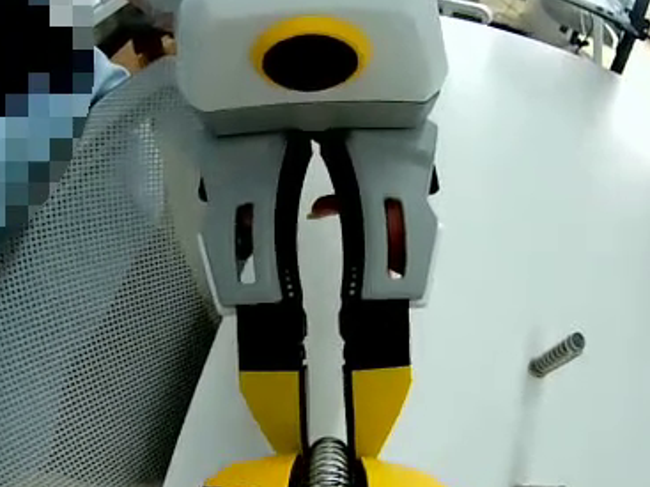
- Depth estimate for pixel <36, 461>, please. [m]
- It's roughly 0.157m from the lens.
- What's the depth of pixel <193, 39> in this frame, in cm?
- 7.3cm from the camera.
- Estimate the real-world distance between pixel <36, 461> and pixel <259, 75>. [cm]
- Somewhere around 25.7cm.
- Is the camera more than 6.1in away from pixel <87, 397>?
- yes
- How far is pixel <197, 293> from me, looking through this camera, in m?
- That's 0.300m.
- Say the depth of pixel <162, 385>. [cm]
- Maybe 26.1cm.
